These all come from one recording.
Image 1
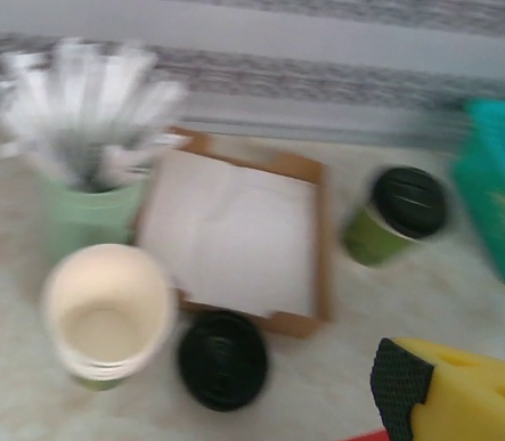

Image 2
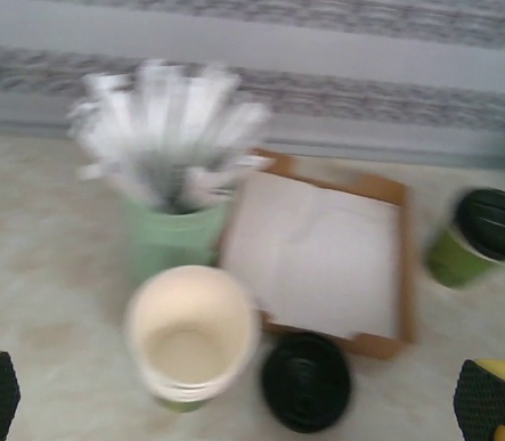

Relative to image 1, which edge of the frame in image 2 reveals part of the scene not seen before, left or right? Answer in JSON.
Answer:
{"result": "left"}
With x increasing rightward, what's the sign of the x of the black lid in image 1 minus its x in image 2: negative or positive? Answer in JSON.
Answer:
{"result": "negative"}
